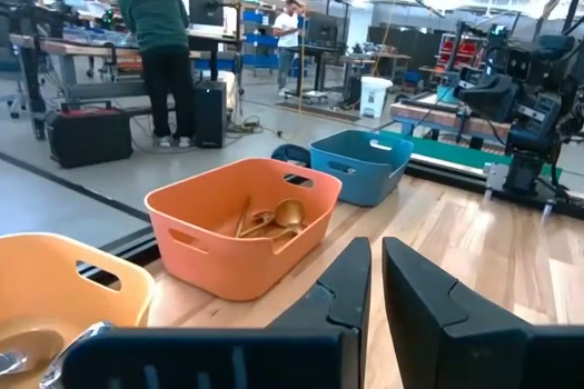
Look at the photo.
Distance the end effector must still advance to come level with the spoon seen at (32, 346)?

It's 11.2 cm.

Which way is the spoon seen at (32, 346) from the fingertips, left or right, and how far?

About 24.2 cm left.

